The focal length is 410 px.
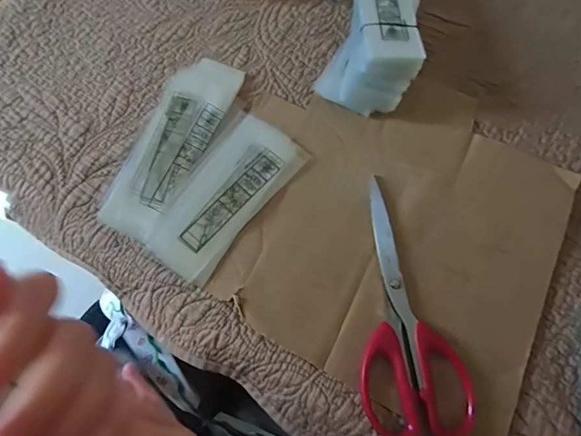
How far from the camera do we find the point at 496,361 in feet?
1.127

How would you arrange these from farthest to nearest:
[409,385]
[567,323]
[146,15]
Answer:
[146,15] → [567,323] → [409,385]

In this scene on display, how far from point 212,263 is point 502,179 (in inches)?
10.39

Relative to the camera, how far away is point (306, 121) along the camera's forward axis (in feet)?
1.294

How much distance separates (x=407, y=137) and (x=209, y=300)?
0.235 meters

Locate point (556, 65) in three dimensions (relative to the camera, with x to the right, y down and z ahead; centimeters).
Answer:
(26.2, -15.4, 44.7)

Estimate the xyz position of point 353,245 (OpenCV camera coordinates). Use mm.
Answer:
(51, 22, 360)

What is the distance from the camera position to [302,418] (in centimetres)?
33.6

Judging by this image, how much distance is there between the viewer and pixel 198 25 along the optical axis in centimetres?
42.0

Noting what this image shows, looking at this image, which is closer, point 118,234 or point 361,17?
point 118,234

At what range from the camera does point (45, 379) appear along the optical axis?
0.133 meters

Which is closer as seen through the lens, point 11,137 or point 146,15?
point 11,137

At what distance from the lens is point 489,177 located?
39.2 cm

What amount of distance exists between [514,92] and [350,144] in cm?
17.4

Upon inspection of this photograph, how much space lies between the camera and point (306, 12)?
44.0 cm

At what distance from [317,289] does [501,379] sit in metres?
0.146

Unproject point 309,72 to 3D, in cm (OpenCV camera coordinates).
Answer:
(1.7, -14.8, 41.5)

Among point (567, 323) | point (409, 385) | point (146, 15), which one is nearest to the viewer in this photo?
point (409, 385)

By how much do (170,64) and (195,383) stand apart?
374 mm

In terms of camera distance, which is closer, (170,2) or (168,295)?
(168,295)

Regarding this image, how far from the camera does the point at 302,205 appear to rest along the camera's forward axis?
0.363 m

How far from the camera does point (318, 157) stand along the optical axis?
380 mm

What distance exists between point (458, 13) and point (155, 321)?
1.445ft
